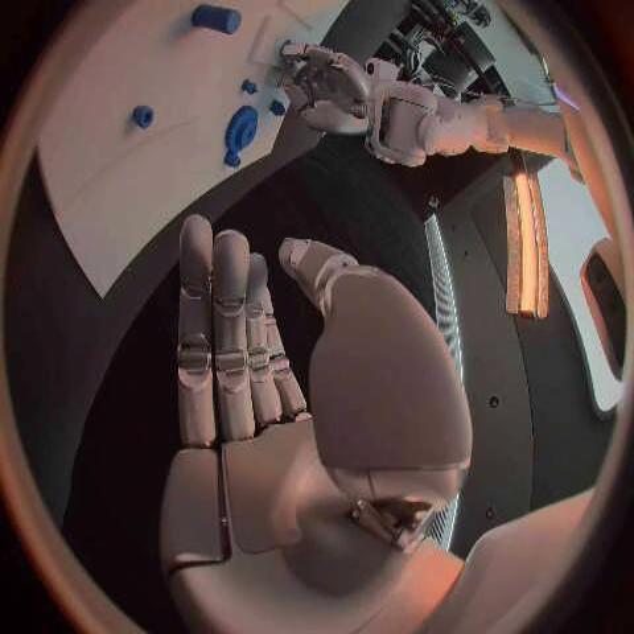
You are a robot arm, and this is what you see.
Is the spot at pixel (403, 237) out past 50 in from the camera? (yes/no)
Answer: yes
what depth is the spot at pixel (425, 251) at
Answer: approx. 1979 mm
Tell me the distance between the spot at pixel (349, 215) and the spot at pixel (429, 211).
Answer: approx. 1829 mm
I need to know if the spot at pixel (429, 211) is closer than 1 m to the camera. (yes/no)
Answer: no
